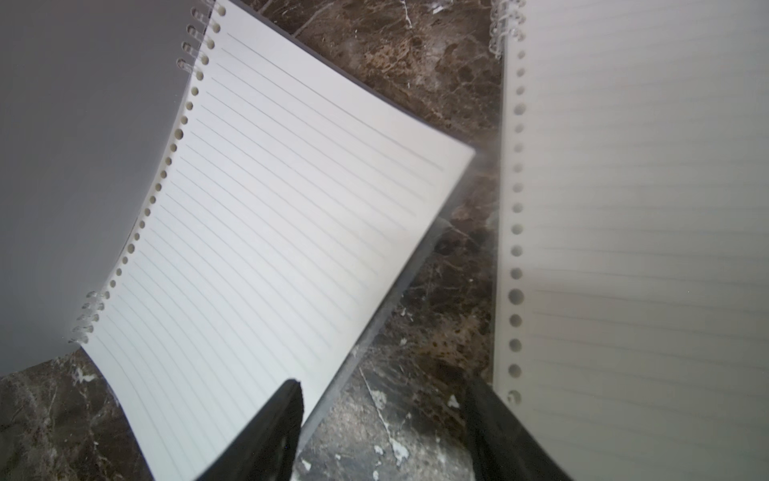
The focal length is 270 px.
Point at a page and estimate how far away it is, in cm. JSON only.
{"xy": [302, 187], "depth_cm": 16.5}
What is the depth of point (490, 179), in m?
0.14
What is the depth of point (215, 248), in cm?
17.9
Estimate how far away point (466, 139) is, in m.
0.15
